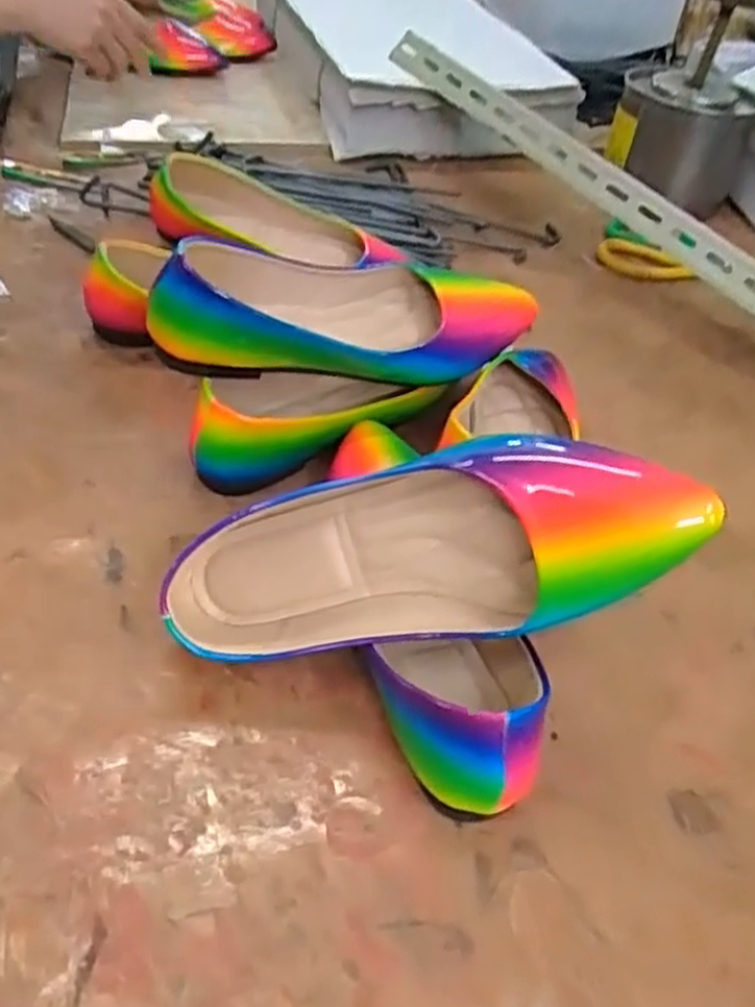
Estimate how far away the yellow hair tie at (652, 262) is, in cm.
74.6
